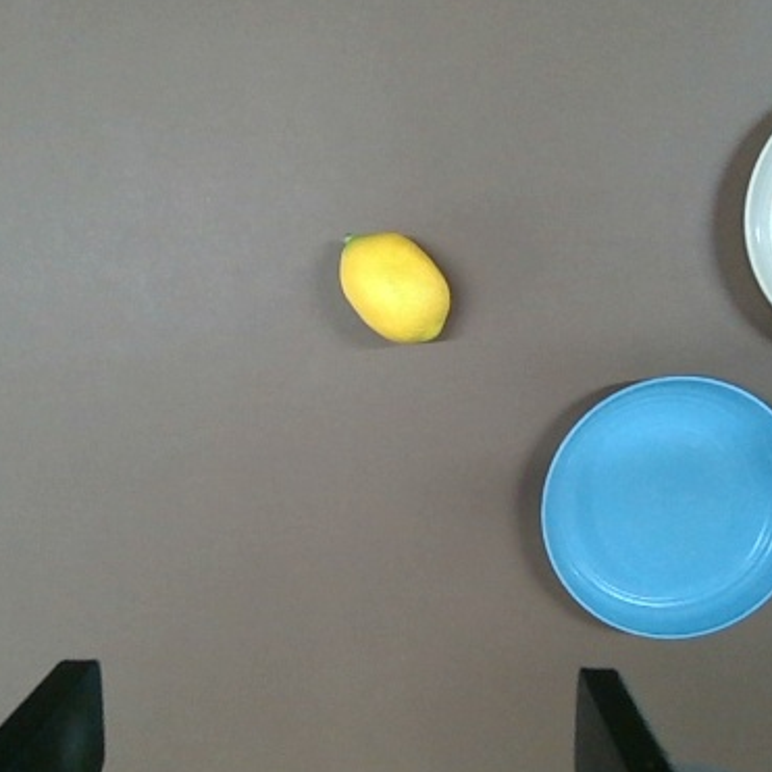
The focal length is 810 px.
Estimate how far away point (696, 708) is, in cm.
63.3
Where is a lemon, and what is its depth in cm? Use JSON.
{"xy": [392, 279], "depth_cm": 53.6}
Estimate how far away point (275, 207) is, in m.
0.59
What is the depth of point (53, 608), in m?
0.63
